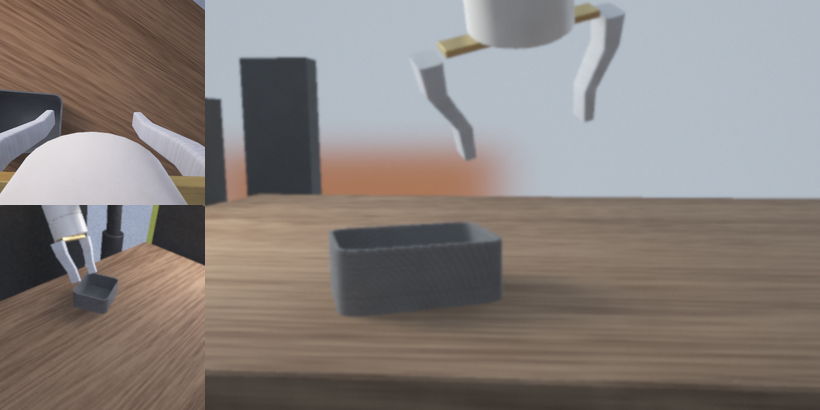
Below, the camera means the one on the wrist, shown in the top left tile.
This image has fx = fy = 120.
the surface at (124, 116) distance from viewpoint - 296 mm
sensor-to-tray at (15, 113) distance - 215 mm
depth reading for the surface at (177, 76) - 385 mm
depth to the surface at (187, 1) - 479 mm
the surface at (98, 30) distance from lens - 317 mm
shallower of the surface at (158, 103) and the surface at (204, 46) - the surface at (158, 103)
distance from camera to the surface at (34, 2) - 271 mm
